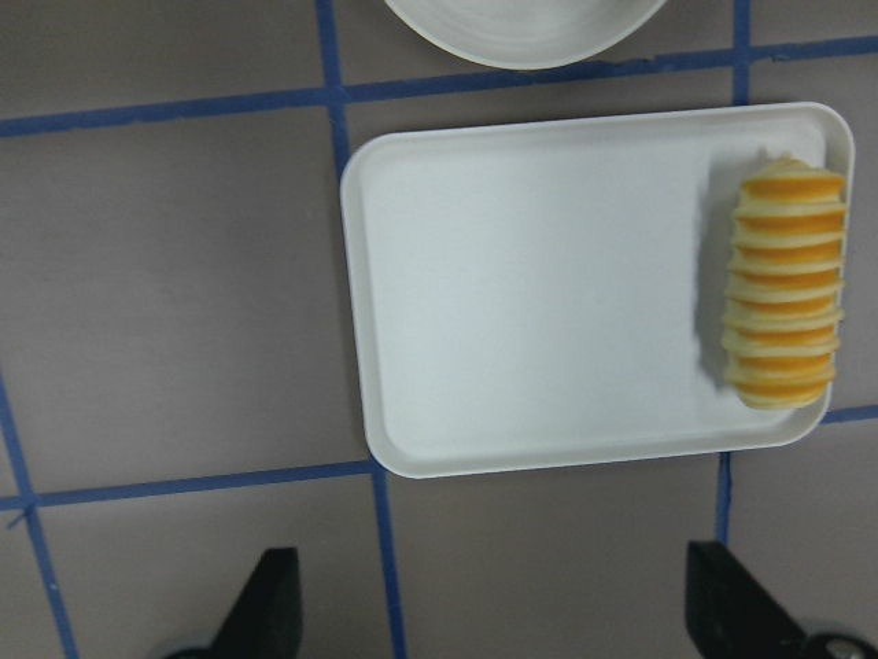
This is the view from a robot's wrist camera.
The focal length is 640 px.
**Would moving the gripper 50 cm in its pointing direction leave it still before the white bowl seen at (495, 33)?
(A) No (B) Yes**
A

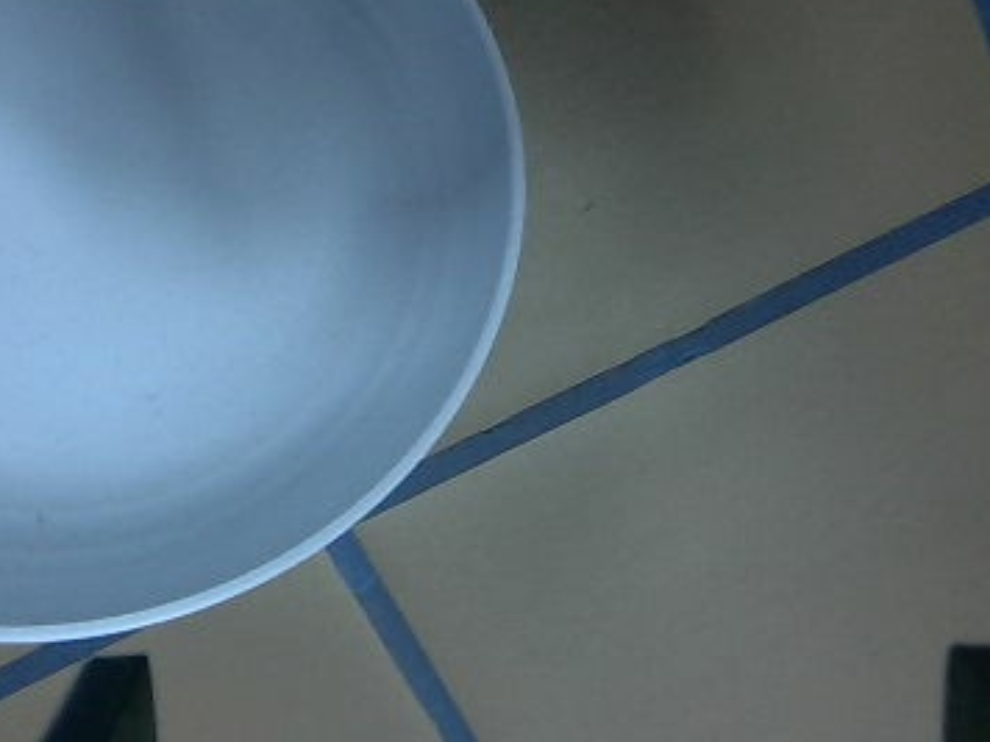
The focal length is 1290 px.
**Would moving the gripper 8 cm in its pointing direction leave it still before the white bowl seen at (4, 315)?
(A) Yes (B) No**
A

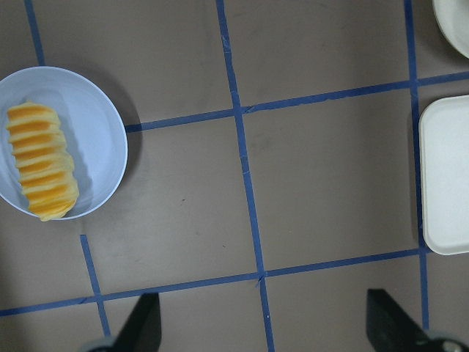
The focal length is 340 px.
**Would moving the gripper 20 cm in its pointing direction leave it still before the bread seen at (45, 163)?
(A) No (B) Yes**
B

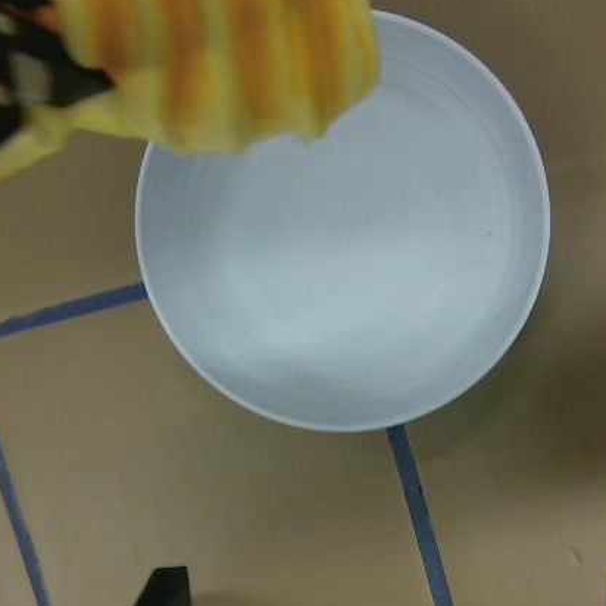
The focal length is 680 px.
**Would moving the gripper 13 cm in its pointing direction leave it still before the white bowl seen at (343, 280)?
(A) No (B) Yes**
B

